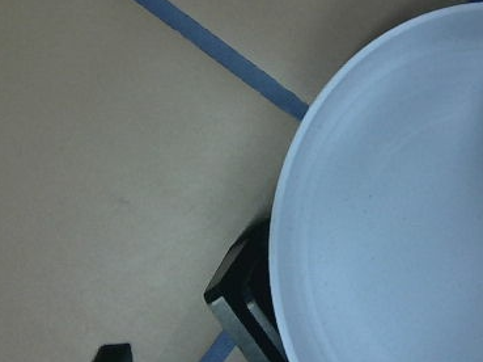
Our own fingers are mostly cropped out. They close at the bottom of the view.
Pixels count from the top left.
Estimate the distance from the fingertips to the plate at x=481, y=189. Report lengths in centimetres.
14.8
